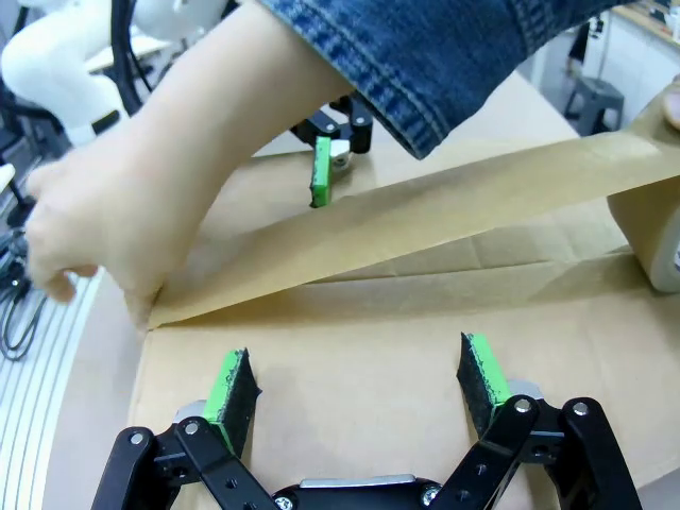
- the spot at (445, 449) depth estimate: 12.5 cm
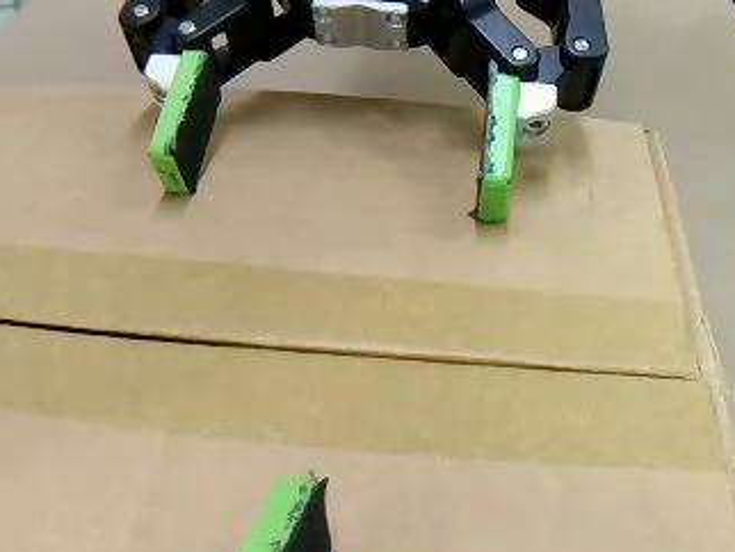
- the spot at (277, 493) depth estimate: 12.9 cm
